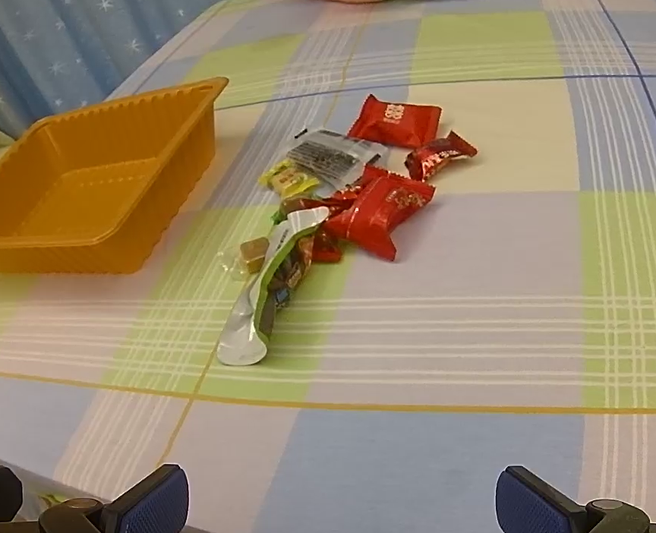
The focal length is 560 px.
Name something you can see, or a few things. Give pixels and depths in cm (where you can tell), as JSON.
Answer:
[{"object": "silver pouch", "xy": [261, 299], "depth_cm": 32.3}, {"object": "checked tablecloth", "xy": [610, 284], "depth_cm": 30.1}, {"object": "brown caramel", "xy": [253, 255]}, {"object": "dark sachet", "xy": [333, 152], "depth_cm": 43.1}, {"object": "empty orange tray", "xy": [86, 189], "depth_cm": 55.7}]

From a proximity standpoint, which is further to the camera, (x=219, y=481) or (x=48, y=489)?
(x=48, y=489)

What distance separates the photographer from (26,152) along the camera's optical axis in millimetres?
566

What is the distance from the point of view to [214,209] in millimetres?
459

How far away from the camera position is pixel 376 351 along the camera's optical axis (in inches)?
12.33

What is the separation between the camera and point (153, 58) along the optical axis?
0.800m

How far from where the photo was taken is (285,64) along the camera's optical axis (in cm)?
63.2

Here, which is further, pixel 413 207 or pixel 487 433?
pixel 413 207

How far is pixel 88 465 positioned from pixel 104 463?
0.49 inches

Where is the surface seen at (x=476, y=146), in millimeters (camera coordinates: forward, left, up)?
(429, -115, 96)

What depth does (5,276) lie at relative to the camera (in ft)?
1.620

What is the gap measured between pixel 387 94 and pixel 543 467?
0.384 meters

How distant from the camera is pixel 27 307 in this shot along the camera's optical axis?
0.446 m

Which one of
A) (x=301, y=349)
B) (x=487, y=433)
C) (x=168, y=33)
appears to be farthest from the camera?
(x=168, y=33)

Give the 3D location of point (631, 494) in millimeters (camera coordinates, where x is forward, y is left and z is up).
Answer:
(213, -137, -99)

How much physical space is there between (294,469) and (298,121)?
35.1cm

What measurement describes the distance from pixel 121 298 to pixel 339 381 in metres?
0.201

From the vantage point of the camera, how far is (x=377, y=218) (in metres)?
0.354
